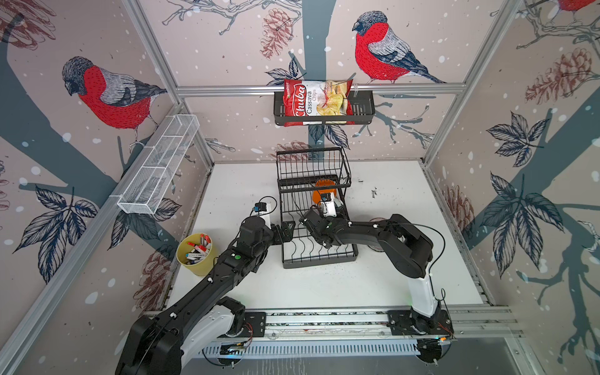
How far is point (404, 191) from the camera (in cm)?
110.7
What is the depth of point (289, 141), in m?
1.187
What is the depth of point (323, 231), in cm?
71.3
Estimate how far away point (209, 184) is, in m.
1.155
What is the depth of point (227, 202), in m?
1.076
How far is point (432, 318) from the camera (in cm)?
62.7
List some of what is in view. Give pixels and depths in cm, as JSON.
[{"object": "white wire mesh shelf", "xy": [176, 135], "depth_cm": 90.2}]
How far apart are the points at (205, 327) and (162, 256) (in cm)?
46.1
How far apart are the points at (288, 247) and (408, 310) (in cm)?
47.3
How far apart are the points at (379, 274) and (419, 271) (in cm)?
37.8
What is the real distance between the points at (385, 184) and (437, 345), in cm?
66.2
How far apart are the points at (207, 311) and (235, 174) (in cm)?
78.5
